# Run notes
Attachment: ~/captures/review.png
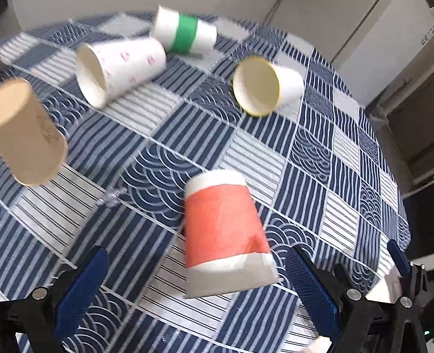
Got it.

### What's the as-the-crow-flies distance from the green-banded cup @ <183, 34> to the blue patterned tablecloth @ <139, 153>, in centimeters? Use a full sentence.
distance from the green-banded cup @ <183, 34> to the blue patterned tablecloth @ <139, 153> is roughly 18.2 centimetres

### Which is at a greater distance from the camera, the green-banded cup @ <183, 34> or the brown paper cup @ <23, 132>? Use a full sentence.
Out of the green-banded cup @ <183, 34> and the brown paper cup @ <23, 132>, the one further from the camera is the green-banded cup.

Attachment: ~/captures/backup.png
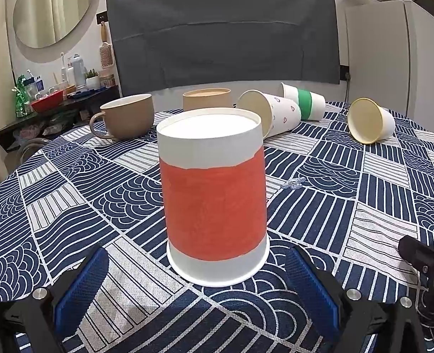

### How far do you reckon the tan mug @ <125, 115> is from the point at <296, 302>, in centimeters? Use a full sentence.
The straight-line distance between the tan mug @ <125, 115> and the point at <296, 302> is 35.0 centimetres.

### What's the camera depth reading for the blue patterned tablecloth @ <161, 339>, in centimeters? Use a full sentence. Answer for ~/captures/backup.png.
The estimated depth of the blue patterned tablecloth @ <161, 339> from the camera is 9.2 centimetres.

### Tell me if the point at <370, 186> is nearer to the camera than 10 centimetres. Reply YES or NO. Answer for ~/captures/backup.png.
NO

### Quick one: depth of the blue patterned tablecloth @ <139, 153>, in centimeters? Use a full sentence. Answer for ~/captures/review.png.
In camera coordinates, the blue patterned tablecloth @ <139, 153> has a depth of 21.0 centimetres.

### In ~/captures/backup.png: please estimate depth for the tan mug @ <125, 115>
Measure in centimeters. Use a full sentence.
Seen from the camera, the tan mug @ <125, 115> lies at a depth of 33.6 centimetres.

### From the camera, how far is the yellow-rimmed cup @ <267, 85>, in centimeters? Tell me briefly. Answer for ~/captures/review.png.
The yellow-rimmed cup @ <267, 85> sits 25.2 centimetres from the camera.

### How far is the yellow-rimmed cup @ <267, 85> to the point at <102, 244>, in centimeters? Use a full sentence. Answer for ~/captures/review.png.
The point at <102, 244> lies at a distance from the yellow-rimmed cup @ <267, 85> of about 25.0 centimetres.

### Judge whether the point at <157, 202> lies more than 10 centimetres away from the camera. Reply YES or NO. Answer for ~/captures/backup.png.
YES

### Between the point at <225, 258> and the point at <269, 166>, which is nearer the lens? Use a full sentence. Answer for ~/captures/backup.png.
Of the point at <269, 166> and the point at <225, 258>, the camera is closer to the point at <225, 258>.

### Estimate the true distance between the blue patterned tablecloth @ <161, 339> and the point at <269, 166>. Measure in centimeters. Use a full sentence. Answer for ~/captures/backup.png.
The straight-line distance between the blue patterned tablecloth @ <161, 339> and the point at <269, 166> is 20.9 centimetres.

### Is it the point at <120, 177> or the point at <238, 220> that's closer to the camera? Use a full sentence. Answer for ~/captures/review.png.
In the comparison between the point at <120, 177> and the point at <238, 220>, the closer to the camera is the point at <238, 220>.

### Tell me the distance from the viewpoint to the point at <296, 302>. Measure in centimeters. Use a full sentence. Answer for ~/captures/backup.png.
Measured from the camera, the point at <296, 302> is 10.9 centimetres away.

